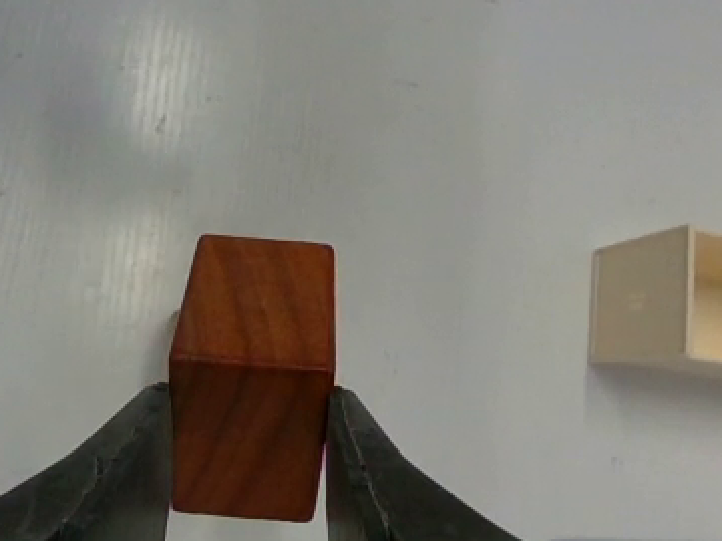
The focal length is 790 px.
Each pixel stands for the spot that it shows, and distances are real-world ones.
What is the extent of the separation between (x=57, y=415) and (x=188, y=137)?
15.9 centimetres

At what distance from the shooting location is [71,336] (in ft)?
1.229

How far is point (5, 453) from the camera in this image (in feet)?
1.157

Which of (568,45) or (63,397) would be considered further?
(568,45)

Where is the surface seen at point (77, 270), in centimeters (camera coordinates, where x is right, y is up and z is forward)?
(-14.1, 0.0, 38.1)

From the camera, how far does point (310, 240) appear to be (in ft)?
1.437

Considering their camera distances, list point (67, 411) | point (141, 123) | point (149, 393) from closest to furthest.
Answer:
1. point (149, 393)
2. point (67, 411)
3. point (141, 123)

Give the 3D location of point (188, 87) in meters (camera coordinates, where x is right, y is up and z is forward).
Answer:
(-0.093, 0.098, 0.421)

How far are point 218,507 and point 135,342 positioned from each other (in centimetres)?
24.5

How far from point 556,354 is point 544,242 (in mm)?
70

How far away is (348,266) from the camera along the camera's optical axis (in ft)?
1.461

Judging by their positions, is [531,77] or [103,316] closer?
[103,316]

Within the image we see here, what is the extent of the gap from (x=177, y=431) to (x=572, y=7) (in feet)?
1.582

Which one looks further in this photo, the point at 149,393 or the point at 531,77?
the point at 531,77

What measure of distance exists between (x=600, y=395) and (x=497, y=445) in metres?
0.082

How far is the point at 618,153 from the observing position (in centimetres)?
54.3

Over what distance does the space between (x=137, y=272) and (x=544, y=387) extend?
9.94 inches

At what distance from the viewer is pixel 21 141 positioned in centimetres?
37.9

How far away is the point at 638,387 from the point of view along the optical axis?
52.0 centimetres

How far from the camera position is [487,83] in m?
0.507

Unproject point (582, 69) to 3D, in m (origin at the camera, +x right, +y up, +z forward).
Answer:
(0.143, 0.131, 0.541)

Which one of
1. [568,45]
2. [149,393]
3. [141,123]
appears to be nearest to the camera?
[149,393]

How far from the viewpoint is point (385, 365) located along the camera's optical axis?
0.445m
